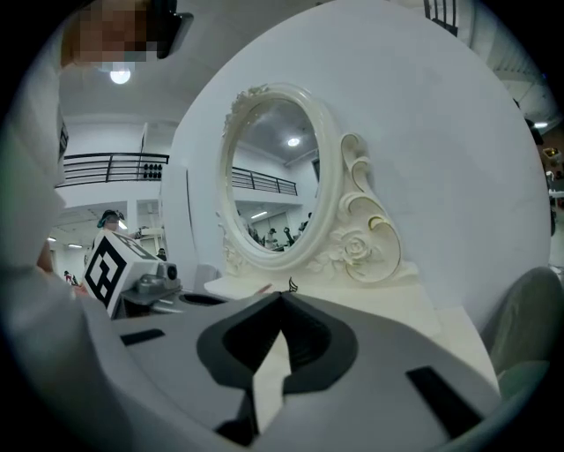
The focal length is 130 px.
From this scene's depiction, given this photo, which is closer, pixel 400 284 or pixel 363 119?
pixel 400 284

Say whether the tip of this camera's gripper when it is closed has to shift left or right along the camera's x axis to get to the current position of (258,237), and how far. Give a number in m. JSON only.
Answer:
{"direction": "left", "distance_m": 0.090}

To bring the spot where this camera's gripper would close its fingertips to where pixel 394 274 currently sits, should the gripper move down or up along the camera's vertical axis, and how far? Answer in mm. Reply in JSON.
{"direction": "down", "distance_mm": 38}

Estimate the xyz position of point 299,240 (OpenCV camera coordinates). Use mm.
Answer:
(36, 32, 323)

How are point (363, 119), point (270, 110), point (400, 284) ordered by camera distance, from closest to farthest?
point (400, 284) → point (363, 119) → point (270, 110)

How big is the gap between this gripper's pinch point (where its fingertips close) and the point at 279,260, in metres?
0.27

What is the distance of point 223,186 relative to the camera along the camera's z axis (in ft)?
1.84

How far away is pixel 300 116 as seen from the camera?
12.69 inches

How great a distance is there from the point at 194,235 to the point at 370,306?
52.39 inches

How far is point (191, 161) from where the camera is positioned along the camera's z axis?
3.446 ft

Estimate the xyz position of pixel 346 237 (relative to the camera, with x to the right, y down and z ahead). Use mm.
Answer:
(126, 19, 253)

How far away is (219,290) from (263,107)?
2.315ft

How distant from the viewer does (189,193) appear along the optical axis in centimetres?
109.7

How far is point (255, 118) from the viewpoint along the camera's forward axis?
44.5cm

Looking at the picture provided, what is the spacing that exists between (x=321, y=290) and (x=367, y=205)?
21.9 cm

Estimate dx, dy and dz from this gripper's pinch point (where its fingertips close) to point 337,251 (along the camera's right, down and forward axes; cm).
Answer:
(12.4, -0.1, 16.9)

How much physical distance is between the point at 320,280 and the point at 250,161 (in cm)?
49.1

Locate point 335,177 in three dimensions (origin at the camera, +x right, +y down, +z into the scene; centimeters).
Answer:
(10.4, -10.3, 25.1)

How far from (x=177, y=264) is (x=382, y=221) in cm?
137.2

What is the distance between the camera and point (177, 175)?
3.476 ft

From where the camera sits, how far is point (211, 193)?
2.498 feet

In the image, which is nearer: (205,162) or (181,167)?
(205,162)

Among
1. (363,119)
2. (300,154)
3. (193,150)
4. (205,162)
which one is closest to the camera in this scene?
(363,119)

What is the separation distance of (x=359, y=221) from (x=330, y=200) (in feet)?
0.24

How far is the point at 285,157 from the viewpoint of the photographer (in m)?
0.39

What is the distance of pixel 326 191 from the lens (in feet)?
0.87

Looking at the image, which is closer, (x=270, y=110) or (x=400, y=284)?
(x=400, y=284)
